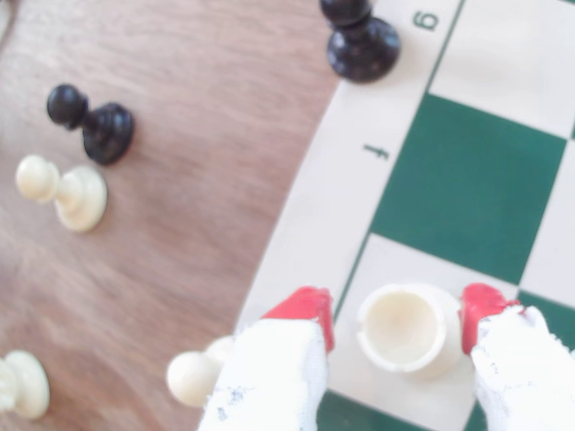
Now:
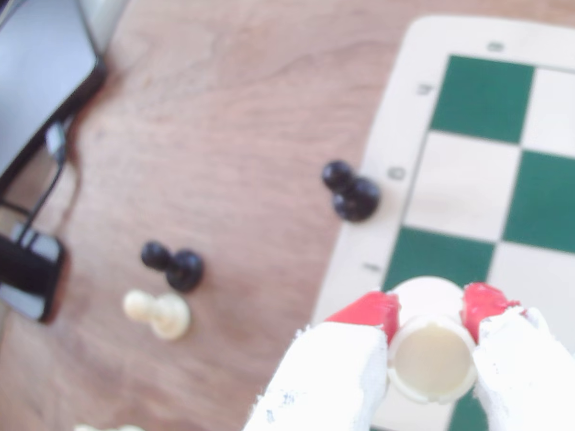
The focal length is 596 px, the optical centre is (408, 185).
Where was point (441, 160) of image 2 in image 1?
[492, 13]
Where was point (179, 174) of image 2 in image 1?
[125, 6]
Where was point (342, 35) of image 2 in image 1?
out of view
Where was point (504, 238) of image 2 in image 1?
[574, 134]
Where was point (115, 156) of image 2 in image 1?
out of view
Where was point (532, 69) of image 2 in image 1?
out of view
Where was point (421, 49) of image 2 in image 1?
out of view
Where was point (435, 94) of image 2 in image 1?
out of view
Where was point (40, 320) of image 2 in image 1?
out of view
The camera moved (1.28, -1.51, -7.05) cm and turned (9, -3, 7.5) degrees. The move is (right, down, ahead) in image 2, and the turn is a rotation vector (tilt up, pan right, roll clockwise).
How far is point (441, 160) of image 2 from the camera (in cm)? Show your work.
Same point in image 1: (492, 13)
Lens distortion: too large to triangulate
Depth ≈ 22.2 cm
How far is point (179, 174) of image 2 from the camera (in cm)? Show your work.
Same point in image 1: (125, 6)
Lens distortion: too large to triangulate
Depth ≈ 24.5 cm
